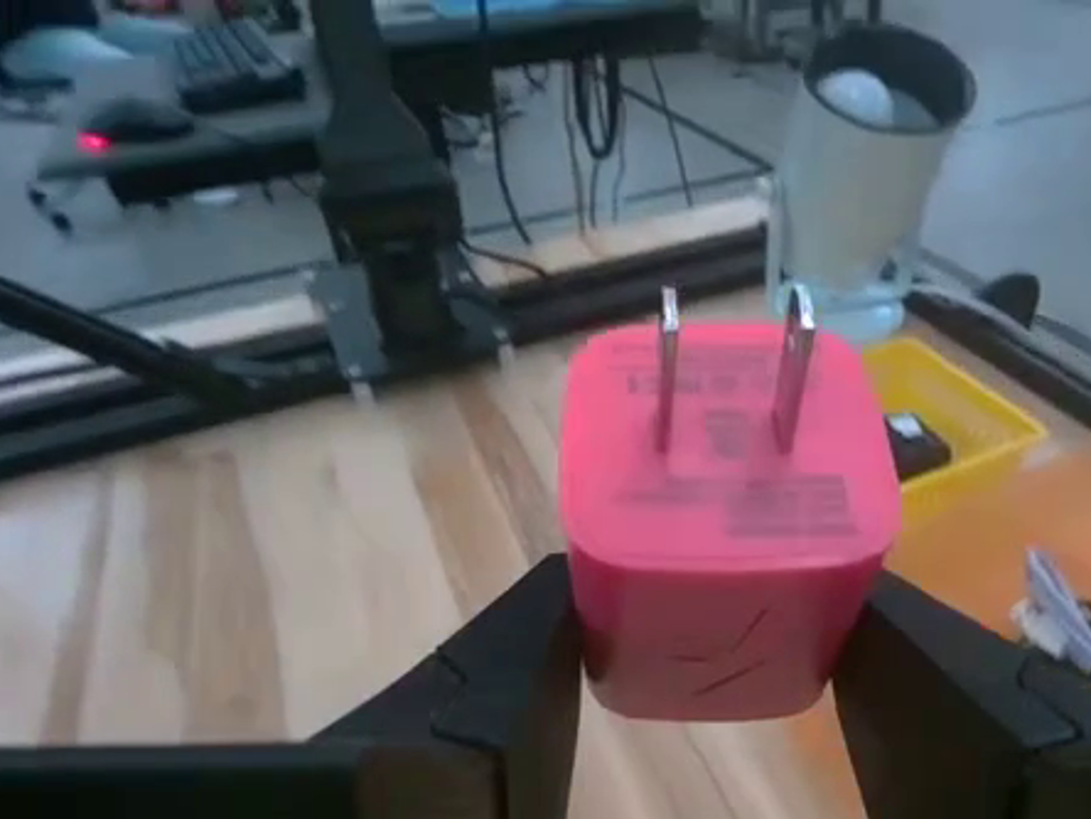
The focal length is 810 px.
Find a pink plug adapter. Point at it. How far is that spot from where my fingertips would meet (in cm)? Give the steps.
Where the fingertips would meet: pixel (709, 586), depth: about 10.9 cm
Pink plug adapter: pixel (728, 463), depth: about 8.2 cm
Forward = object depth - fingertip depth = 8.2 - 10.9 = -2.7 cm
Right of the fingertips: about -0.1 cm
Down from the fingertips: about -1.7 cm
Straight-line distance = sqrt(forward^2 + right^2 + down^2) = sqrt((-2.7)^2 + (-0.1)^2 + (-1.7)^2) = 3.2 cm
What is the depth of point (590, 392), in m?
0.088
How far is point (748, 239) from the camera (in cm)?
71.3
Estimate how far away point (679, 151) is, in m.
3.142
